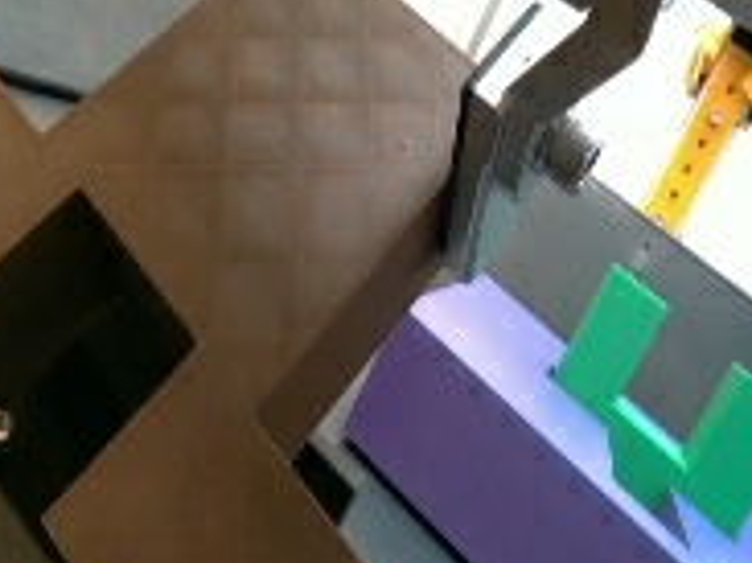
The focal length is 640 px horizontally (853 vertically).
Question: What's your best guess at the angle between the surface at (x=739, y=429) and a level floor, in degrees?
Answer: 88°.

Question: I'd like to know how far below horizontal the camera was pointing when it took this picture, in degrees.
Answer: 11°.

